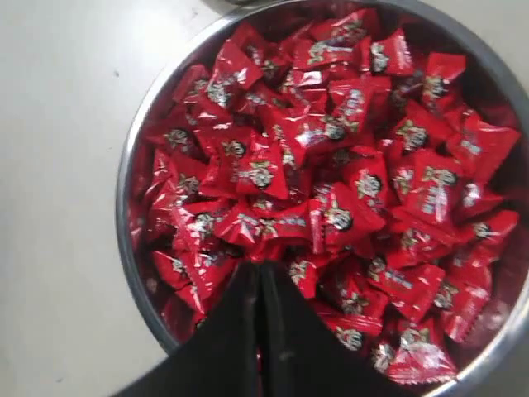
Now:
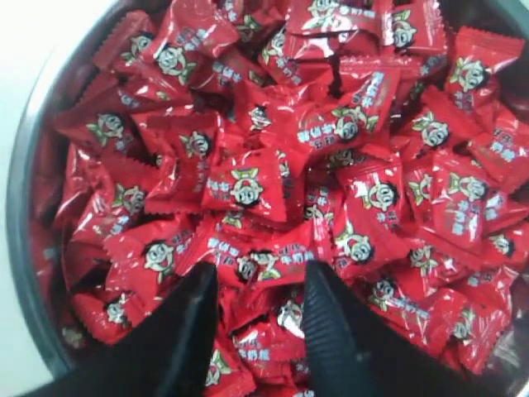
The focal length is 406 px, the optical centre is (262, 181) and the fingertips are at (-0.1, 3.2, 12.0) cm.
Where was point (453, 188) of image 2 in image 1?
[425, 177]
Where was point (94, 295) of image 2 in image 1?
[165, 252]
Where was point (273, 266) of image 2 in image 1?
[272, 225]
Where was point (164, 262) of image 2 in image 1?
[207, 226]
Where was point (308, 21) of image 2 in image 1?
[309, 60]
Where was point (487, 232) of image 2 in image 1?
[464, 217]
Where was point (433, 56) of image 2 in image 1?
[409, 77]
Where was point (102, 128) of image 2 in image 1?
[172, 137]
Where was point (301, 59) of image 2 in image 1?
[304, 86]
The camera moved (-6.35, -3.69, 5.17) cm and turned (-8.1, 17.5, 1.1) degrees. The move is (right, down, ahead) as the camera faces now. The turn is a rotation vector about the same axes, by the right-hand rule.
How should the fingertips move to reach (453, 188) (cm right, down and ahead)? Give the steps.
Same point in image 1: (425, 177)
Lens distortion: small
With the camera's turn undone = (425, 177) rotated by (8.1, -17.5, -1.1) degrees = (293, 119)
Shift in x = 293 - 453 = -160 px
Pixels from centre = 293 - 262 = 31 px
Depth = (focal length · move right - pixels from centre · move ahead) / shift = (406 · (-6.35) - 31 · 5.17) / (-160) = (-2578.1 - 160.27) / (-160) = -2738.37 / (-160) = 17.1 cm
Right of the camera = (x - centre x) · depth / focal length = (453 - 262) · 17.1 / 406 = 8.0 cm
Down from the camera = (y - centre y) · depth / focal length = (188 - 181) · 17.1 / 406 = 0.3 cm
From the fingertips = (right, down, depth) - fingertips = (8.0, 0.3, 17.1) - (-0.1, 3.2, 12.0) = (8.1, -2.9, 5.1) cm
Between the fingers? no
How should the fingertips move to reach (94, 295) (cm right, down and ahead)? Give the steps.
Same point in image 1: (165, 252)
Lens distortion: small
With the camera's turn undone = (165, 252) rotated by (8.1, -17.5, -1.1) degrees = (23, 202)
Shift in y = 202 - 295 = -93 px
Pixels from centre = 202 - 181 = 21 px
Depth = (focal length · move down - pixels from centre · move ahead) / shift = (406 · (-3.69) - 21 · 5.17) / (-93) = (-1498.14 - 108.57) / (-93) = -1606.71 / (-93) = 17.3 cm
Right of the camera = (x - centre x) · depth / focal length = (94 - 262) · 17.3 / 406 = -7.2 cm
Down from the camera = (y - centre y) · depth / focal length = (295 - 181) · 17.3 / 406 = 4.9 cm
From the fingertips = (right, down, depth) - fingertips = (-7.2, 4.9, 17.3) - (-0.1, 3.2, 12.0) = (-7.1, 1.7, 5.3) cm
Between the fingers? no
